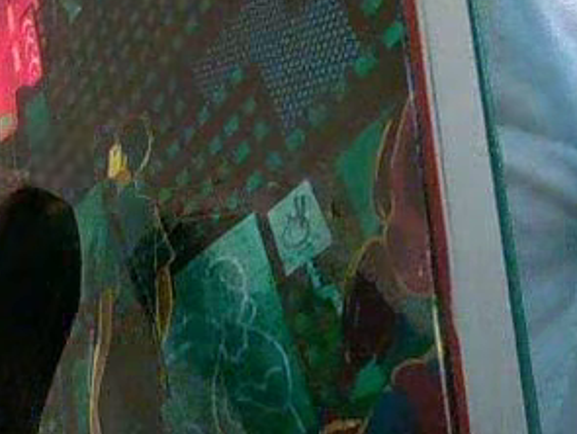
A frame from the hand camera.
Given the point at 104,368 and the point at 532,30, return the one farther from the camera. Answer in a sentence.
Seen from the camera, of the point at 104,368 and the point at 532,30 the further one is the point at 104,368.

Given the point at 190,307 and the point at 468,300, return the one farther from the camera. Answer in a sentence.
Seen from the camera, of the point at 190,307 and the point at 468,300 the further one is the point at 190,307.

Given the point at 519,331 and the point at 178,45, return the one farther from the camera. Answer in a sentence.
Seen from the camera, of the point at 519,331 and the point at 178,45 the further one is the point at 178,45.

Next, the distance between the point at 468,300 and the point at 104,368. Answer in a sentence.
The vector from the point at 468,300 to the point at 104,368 has a length of 6.4 cm.

